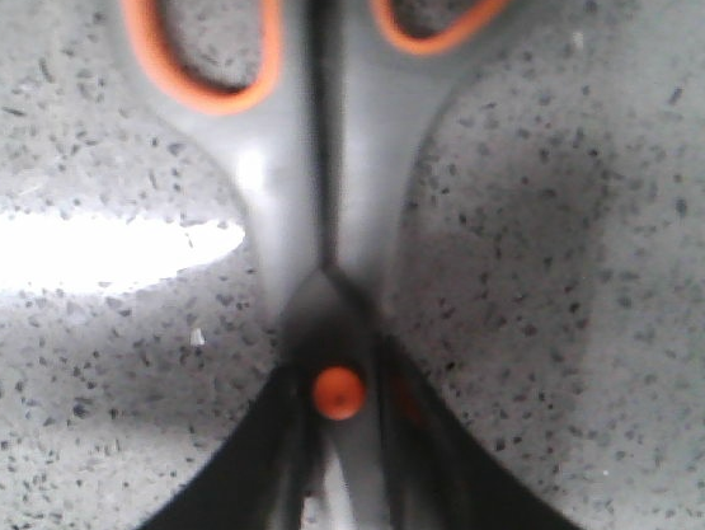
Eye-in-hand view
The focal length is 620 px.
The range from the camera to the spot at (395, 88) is 10.1 cm.
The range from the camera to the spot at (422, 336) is 12.1 cm.
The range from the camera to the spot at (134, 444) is 12.3 cm.
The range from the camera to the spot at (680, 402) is 13.0 cm.
